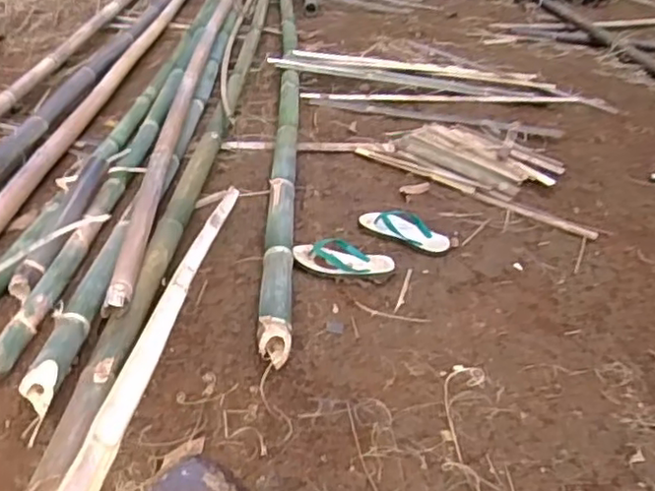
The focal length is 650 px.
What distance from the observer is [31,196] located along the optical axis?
169.9 cm

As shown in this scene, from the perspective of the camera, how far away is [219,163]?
1.949 meters

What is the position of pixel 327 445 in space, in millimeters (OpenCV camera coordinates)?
(-1, 357, 1144)

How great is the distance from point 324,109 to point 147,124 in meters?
0.647

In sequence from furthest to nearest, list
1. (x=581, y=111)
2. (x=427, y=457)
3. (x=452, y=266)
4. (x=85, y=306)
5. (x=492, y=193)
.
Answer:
(x=581, y=111) > (x=492, y=193) > (x=452, y=266) > (x=85, y=306) > (x=427, y=457)

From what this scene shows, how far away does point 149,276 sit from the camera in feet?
4.507

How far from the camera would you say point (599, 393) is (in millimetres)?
1317

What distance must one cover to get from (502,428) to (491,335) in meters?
0.267

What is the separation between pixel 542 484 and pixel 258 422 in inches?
19.74

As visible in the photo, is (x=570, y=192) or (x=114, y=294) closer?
(x=114, y=294)

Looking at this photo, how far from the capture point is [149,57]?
2.589 meters

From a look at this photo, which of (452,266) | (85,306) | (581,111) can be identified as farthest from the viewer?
(581,111)

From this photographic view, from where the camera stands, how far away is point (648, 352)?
4.776 ft

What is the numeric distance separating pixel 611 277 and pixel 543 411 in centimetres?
51.8

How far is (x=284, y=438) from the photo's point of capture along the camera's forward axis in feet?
3.769

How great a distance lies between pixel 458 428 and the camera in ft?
3.952

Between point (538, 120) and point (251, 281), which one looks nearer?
point (251, 281)

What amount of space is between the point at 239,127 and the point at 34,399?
51.42 inches

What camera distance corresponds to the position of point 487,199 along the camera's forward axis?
191.7 cm

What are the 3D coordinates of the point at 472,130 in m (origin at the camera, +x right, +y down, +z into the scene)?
(0.487, -0.390, 2.277)

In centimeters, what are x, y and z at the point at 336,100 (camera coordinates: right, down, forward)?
(2.8, -53.5, 243.8)

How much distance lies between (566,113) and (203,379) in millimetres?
1862

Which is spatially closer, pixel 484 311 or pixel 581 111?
pixel 484 311
